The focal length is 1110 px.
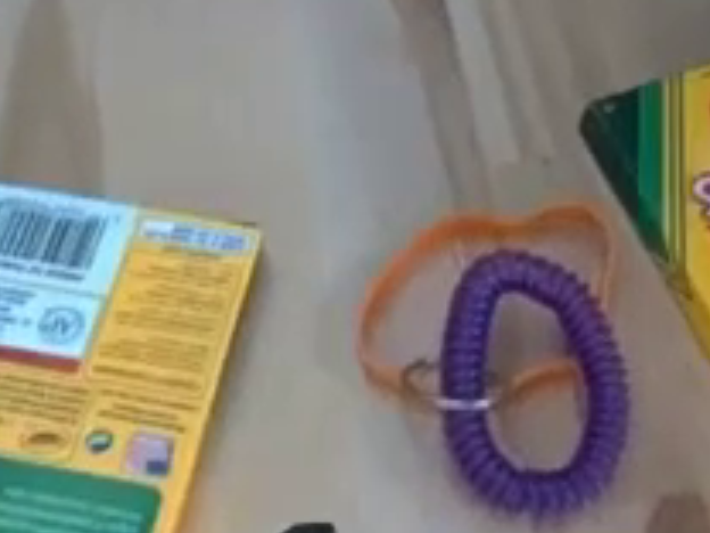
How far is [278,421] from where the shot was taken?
24.8cm

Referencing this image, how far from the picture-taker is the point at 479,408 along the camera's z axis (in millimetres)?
232

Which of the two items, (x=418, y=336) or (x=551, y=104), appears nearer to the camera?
(x=418, y=336)

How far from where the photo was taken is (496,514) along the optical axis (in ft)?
0.76

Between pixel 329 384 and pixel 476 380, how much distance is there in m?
0.04

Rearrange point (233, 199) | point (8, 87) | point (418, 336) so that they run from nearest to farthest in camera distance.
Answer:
point (418, 336)
point (233, 199)
point (8, 87)

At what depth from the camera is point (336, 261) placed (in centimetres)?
26.8

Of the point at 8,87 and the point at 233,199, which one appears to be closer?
the point at 233,199

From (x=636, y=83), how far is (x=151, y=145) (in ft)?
0.41

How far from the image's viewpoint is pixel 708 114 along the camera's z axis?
272 mm

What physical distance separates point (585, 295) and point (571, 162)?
5.0 cm

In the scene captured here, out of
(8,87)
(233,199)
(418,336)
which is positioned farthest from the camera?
(8,87)

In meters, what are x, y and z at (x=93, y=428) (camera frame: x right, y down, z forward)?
(-0.054, 0.034, 0.238)

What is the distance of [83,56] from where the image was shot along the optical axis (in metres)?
0.30

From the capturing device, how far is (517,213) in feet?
0.89

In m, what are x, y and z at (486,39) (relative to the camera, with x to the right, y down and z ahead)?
(0.036, -0.061, 0.302)

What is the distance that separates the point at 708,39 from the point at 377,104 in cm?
9.3

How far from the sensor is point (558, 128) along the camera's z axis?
285mm

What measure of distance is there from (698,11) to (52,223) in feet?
0.59

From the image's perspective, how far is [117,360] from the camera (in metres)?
0.25

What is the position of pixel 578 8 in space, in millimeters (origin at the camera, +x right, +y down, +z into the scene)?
(62, -71, 306)

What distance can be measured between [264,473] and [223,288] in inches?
1.68
